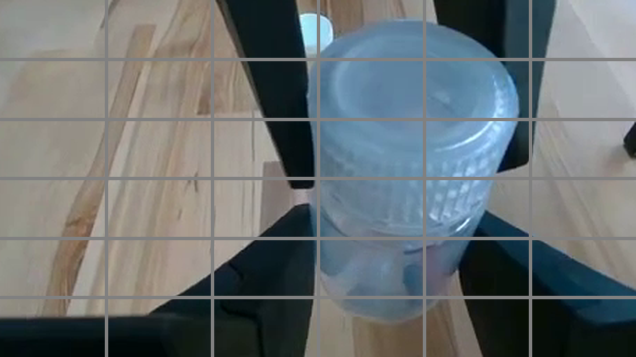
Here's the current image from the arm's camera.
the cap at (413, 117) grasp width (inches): 1.2
